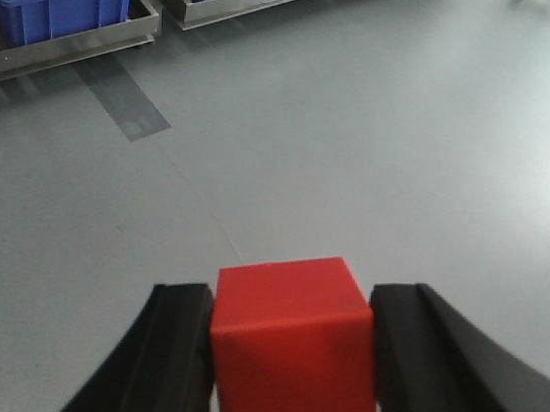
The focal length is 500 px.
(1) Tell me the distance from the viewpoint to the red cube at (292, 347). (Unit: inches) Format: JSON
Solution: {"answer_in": 4.3}
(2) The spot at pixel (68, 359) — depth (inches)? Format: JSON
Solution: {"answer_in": 41.6}
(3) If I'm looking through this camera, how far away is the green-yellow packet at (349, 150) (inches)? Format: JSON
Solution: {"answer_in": null}
